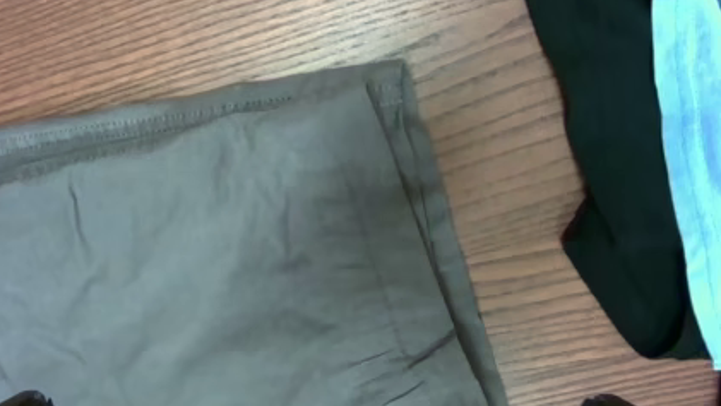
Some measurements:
Q: i need the depth for point [65, 206]
Tell me briefly.
A: 30.8 cm, roughly.
Q: In the actual world, point [199, 107] is how far from point [65, 206]? Tell me briefly.
A: Straight line: 10.0 cm.
Q: Point [302, 201] is how far from the camera? Answer in a sentence.
A: It's roughly 30.2 cm from the lens.
Q: For this image, determine the depth of point [199, 107]. Tell me briefly.
A: Maybe 29.4 cm.
Q: Distance of point [35, 144] from the lens? Tell me briefly.
A: 30.2 cm, roughly.
Q: So how far away from us is point [173, 240] in this picture? Answer in a sentence.
A: That's 31.0 cm.
